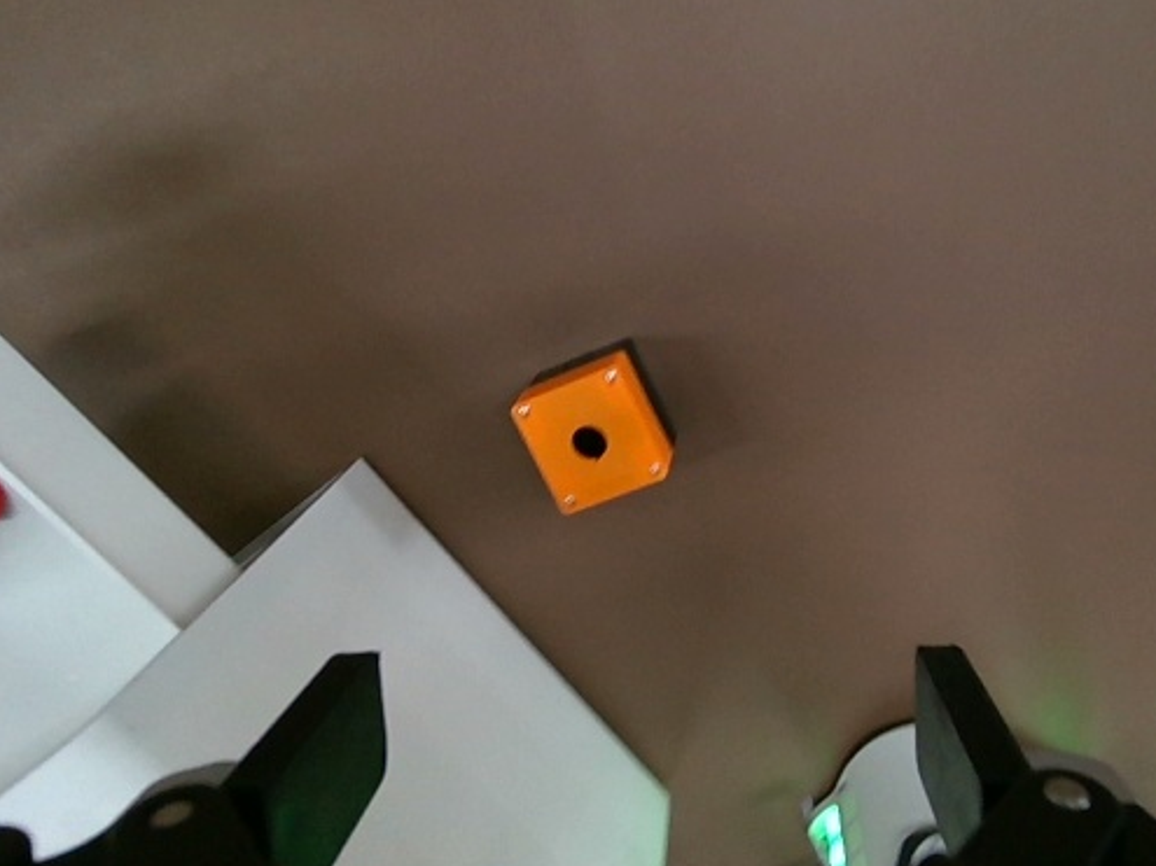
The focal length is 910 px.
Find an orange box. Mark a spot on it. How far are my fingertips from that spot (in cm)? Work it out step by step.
Where the fingertips would meet: at (651, 664), depth ≈ 16.4 cm
Orange box: at (594, 425), depth ≈ 55.1 cm
Ahead = object depth - fingertip depth = 55.1 - 16.4 = 38.7 cm
Right of the fingertips ≈ -6.0 cm
Down from the fingertips ≈ -0.4 cm
Straight-line distance = √(ahead² + right² + down²) = √(38.7² + (-6.0)² + (-0.4)²) = 39.2 cm
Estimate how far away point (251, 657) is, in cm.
44.3
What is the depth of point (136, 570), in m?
0.437
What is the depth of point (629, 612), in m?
0.659
